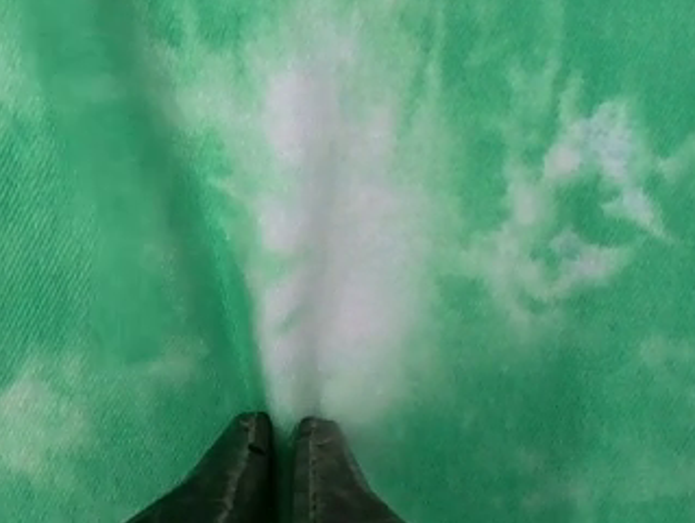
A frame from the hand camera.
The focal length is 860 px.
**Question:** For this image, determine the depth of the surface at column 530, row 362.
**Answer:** 13.9 centimetres

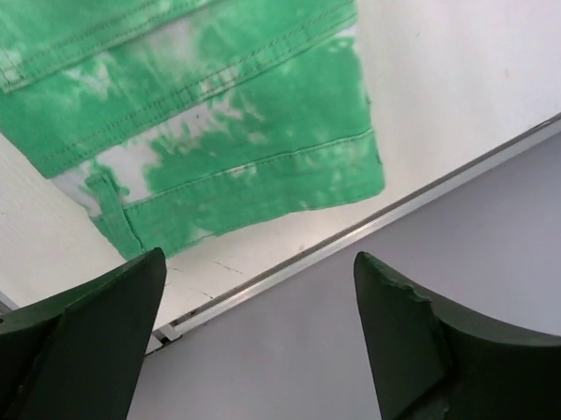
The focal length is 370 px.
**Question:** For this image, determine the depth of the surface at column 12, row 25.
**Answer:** 17.3 centimetres

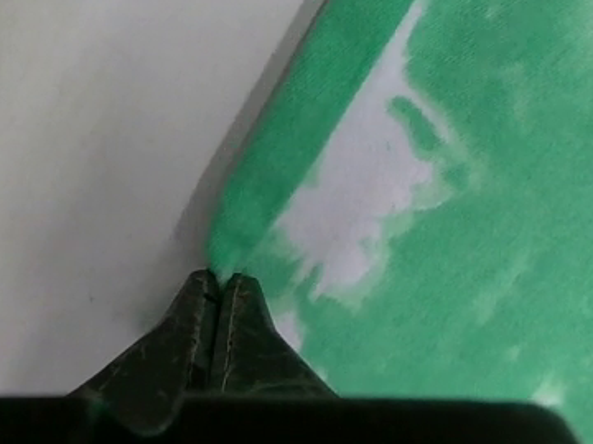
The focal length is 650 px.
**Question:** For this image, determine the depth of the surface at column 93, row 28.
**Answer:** 12.8 centimetres

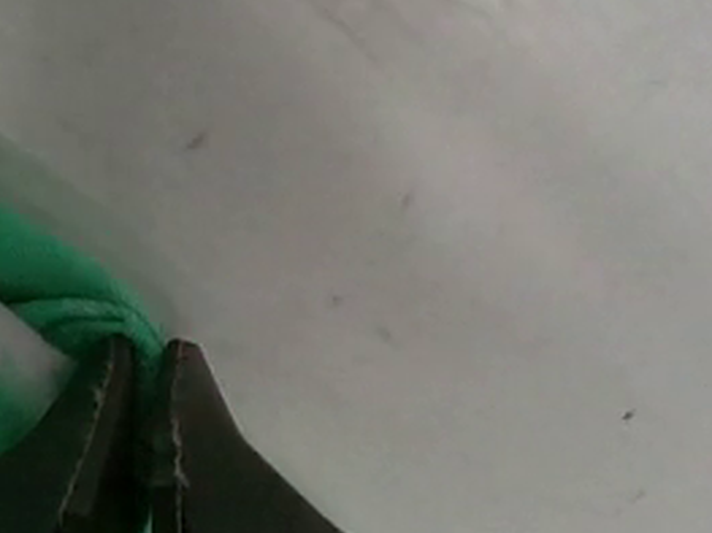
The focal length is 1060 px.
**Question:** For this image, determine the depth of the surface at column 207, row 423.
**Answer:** 11.0 centimetres

